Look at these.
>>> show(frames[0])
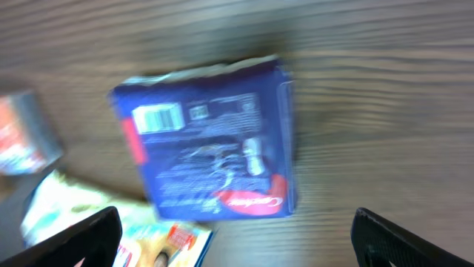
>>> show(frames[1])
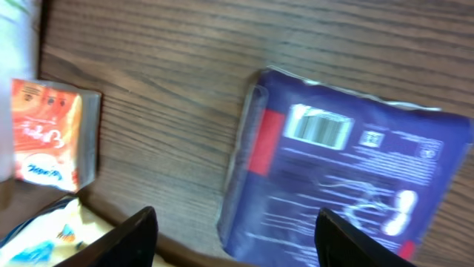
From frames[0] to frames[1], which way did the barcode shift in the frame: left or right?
right
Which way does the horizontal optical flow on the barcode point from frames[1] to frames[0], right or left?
left
